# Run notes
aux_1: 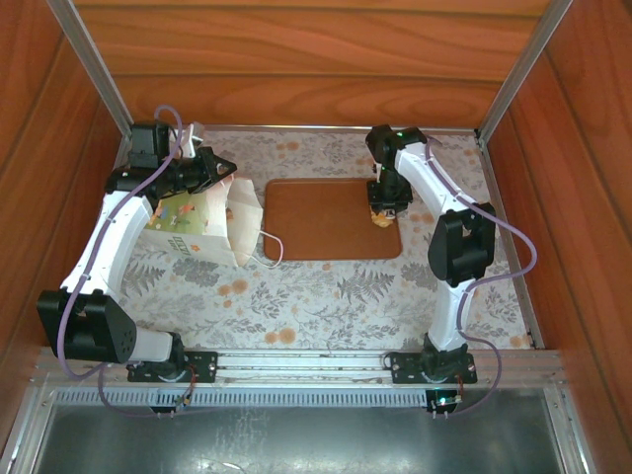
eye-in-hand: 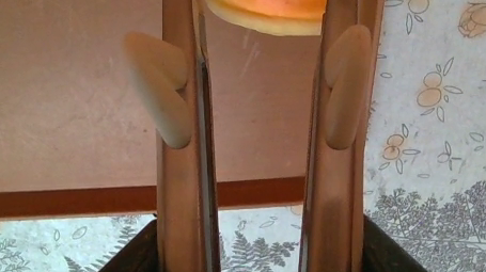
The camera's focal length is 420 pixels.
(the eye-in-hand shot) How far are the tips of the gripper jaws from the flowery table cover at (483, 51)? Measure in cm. approximately 16.7 cm
